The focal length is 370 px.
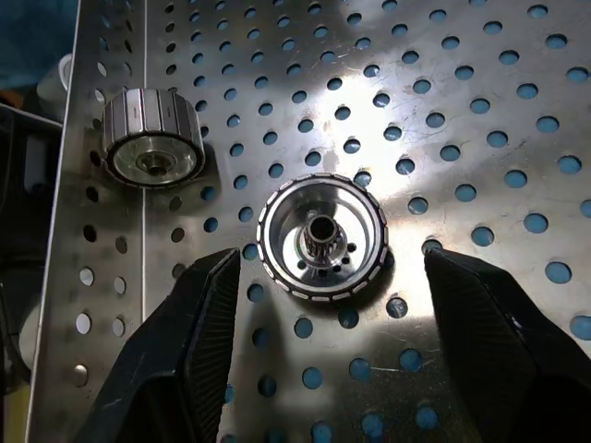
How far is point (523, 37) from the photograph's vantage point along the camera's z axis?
0.427 ft

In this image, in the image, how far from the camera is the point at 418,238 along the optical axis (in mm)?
116

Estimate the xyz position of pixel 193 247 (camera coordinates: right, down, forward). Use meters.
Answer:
(-0.037, 0.010, 0.142)

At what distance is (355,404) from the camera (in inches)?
4.03

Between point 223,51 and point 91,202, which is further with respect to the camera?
point 223,51

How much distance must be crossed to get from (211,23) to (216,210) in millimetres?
109

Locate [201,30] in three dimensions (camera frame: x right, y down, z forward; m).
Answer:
(-0.045, -0.100, 0.187)

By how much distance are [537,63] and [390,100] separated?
52 millimetres

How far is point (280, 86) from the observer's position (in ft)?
0.519

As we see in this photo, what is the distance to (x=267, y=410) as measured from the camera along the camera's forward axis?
10.8cm

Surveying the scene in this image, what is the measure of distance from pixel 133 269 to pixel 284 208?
0.070 metres

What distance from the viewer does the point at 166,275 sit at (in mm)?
141

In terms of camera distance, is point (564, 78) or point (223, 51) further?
point (223, 51)

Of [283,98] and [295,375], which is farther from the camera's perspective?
[283,98]

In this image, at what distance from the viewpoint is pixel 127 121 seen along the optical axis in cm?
13.1

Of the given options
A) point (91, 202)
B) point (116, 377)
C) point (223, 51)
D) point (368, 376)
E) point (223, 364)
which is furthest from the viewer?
point (223, 51)

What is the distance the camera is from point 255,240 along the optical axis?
13.4 centimetres

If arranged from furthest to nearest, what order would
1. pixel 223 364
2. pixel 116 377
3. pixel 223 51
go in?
1. pixel 223 51
2. pixel 223 364
3. pixel 116 377

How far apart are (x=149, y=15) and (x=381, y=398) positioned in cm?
22.4

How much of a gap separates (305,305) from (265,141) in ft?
0.235

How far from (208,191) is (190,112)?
1.27 inches

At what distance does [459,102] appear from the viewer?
13.0 centimetres

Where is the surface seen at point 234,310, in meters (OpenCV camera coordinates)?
(-0.014, 0.022, 0.090)
